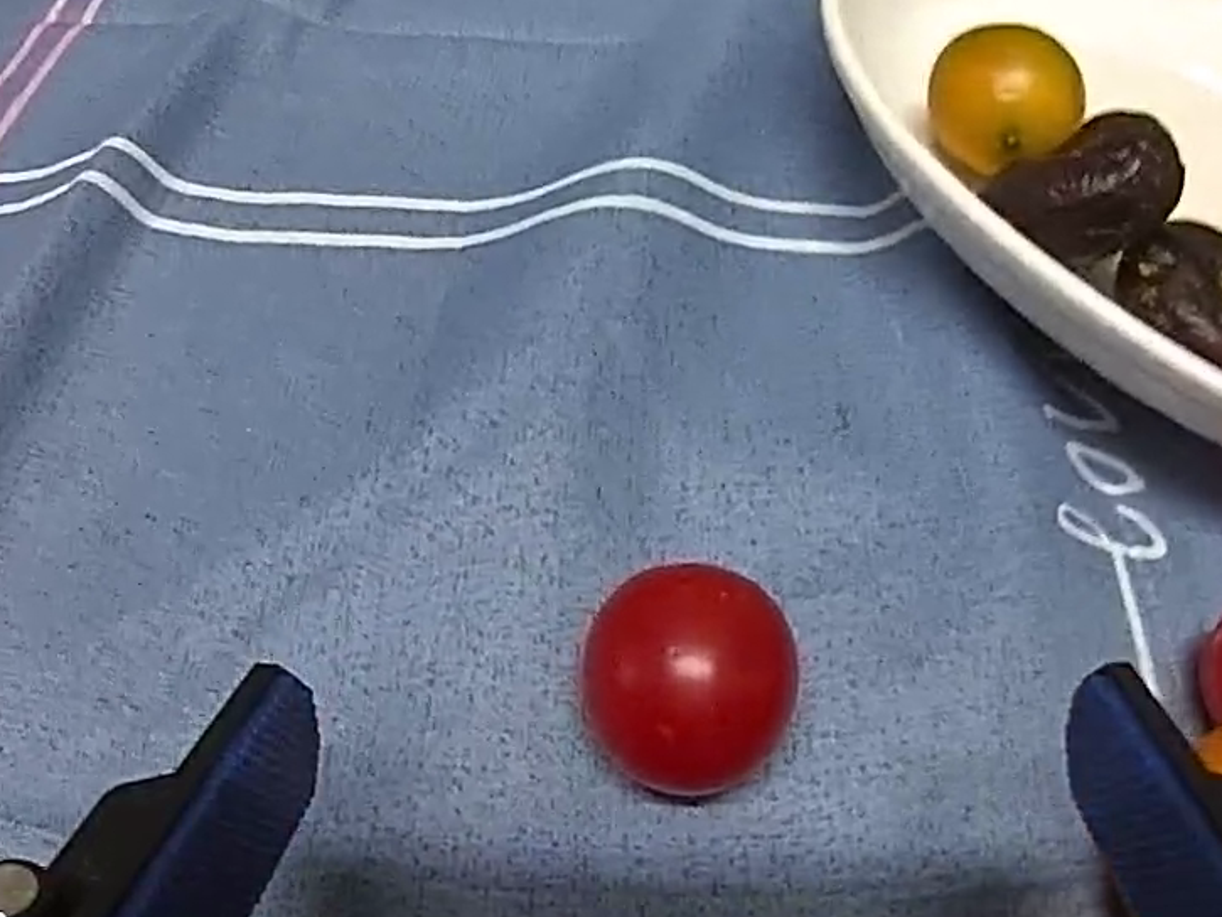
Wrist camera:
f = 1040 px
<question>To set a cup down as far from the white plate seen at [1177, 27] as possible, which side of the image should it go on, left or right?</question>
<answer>Left</answer>
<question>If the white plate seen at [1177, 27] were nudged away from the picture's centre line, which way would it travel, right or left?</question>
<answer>Right</answer>
